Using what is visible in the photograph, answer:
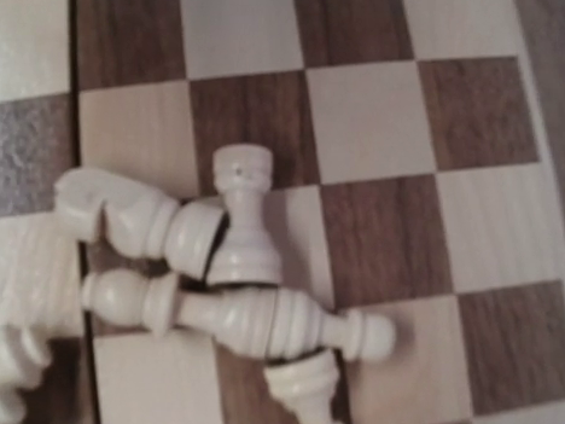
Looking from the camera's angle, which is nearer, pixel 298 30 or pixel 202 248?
pixel 202 248

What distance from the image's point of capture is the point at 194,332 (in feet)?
0.463

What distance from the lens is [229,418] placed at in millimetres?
138

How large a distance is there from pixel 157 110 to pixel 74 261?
1.68 inches

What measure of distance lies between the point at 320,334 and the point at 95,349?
2.09 inches

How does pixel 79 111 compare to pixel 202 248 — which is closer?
pixel 202 248

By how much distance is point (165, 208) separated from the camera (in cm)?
13.2

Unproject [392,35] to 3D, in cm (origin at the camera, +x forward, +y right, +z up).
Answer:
(16.0, 2.9, 4.7)

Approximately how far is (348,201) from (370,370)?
4.1 cm

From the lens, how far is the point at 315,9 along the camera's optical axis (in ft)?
0.525

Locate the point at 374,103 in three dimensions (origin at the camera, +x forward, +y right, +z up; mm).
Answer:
(156, 24, 28)

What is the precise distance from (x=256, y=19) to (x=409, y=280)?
7.8 centimetres

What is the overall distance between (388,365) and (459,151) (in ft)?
0.187

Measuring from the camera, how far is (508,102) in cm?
15.9

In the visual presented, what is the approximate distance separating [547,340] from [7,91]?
0.499 feet

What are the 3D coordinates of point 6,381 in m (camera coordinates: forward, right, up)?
(0.123, -0.059, -0.036)

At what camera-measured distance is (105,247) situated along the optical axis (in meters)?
0.144

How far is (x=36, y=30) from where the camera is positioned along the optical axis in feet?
0.505

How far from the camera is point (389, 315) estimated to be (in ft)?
0.477

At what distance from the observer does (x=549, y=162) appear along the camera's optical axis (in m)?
0.156
